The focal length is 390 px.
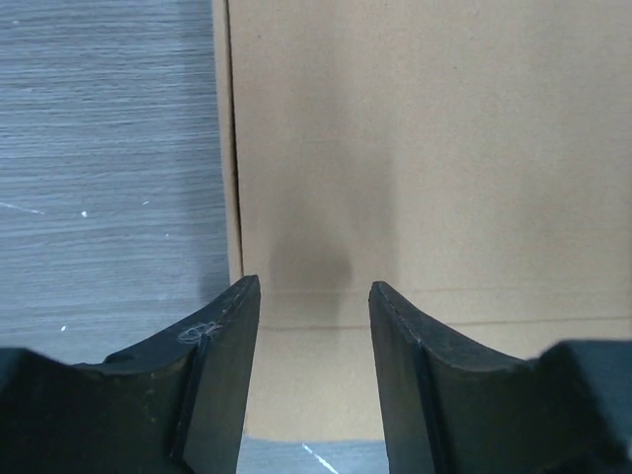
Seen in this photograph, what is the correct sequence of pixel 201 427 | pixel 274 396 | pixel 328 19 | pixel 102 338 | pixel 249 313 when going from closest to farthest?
pixel 201 427 < pixel 249 313 < pixel 328 19 < pixel 274 396 < pixel 102 338

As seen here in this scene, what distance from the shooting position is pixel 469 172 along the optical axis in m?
0.16

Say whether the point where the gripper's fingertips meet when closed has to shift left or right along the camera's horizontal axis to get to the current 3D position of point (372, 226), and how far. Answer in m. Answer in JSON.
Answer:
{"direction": "right", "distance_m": 0.026}

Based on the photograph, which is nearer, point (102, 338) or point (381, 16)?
point (381, 16)

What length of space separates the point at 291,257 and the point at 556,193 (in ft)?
0.39

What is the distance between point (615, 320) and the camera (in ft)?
0.58

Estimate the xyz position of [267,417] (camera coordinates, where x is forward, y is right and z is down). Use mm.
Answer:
(183, -24, 85)

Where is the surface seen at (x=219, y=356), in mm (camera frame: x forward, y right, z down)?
(91, -23, 28)

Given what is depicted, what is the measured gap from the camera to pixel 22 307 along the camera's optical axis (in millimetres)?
232

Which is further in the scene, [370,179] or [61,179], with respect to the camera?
[61,179]

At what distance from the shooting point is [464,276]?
0.563 ft

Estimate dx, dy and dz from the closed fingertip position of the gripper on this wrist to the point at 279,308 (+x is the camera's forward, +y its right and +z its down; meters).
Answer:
(0.025, -0.014, 0.014)

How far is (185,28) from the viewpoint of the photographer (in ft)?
0.68

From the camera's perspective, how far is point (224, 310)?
0.11 m

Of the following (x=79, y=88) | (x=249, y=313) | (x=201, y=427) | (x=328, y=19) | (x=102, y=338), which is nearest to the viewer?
(x=201, y=427)

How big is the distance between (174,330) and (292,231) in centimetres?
8.2

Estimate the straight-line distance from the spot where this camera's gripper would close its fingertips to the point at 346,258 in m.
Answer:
0.03

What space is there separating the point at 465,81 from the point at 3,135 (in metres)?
0.24

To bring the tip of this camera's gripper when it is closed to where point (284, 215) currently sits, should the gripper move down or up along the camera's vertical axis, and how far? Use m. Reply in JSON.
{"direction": "up", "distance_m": 0.027}

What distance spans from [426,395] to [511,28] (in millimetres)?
156

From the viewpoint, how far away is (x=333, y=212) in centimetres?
16.7

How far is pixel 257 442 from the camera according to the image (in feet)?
0.83

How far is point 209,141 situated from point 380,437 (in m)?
0.18

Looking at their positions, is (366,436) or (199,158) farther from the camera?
(199,158)

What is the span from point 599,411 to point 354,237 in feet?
0.45

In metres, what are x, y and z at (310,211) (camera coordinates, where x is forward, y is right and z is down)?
(0.166, -0.003, -0.012)

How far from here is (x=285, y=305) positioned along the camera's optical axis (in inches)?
6.85
